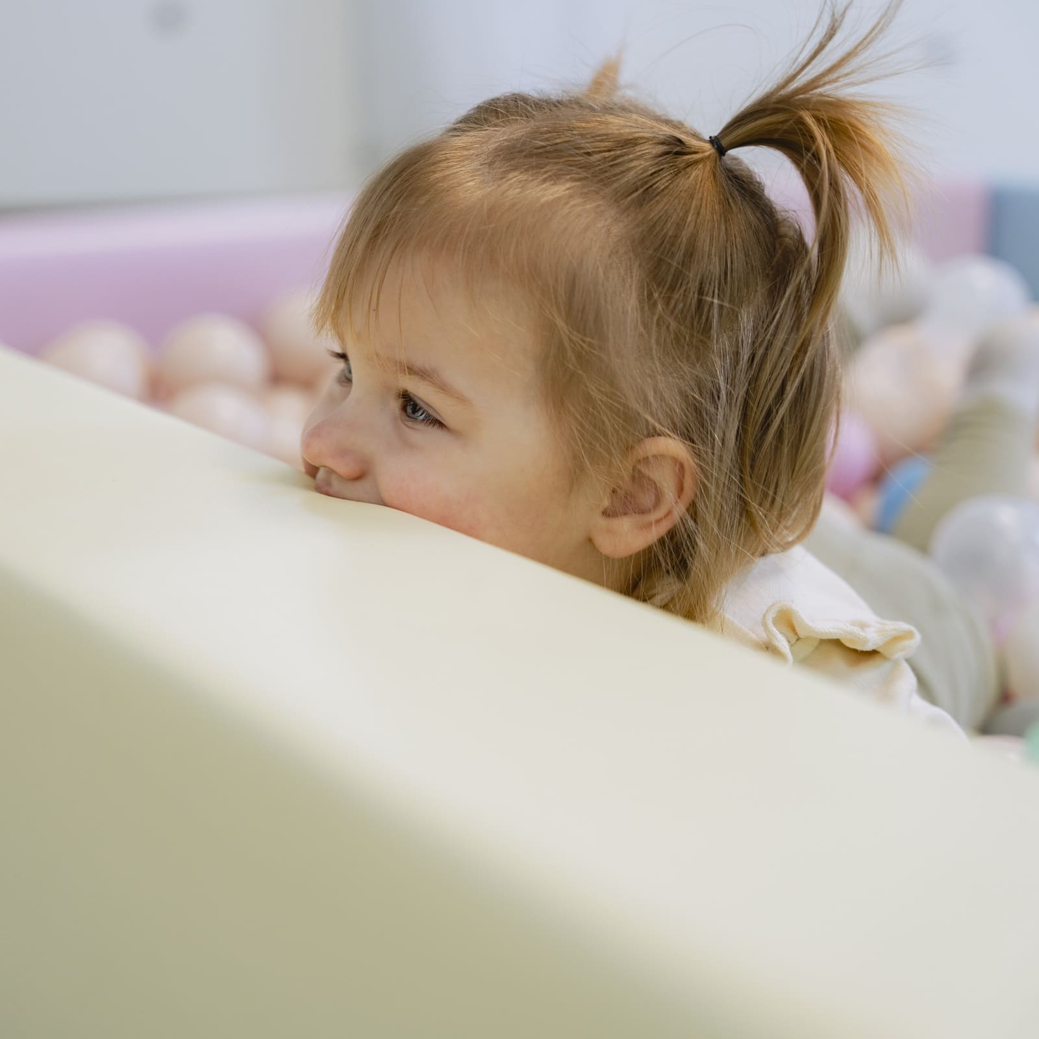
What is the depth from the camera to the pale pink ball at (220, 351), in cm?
120.5
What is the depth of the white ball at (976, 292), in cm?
140.3
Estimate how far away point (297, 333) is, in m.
1.305
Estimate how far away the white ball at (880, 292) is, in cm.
146.7
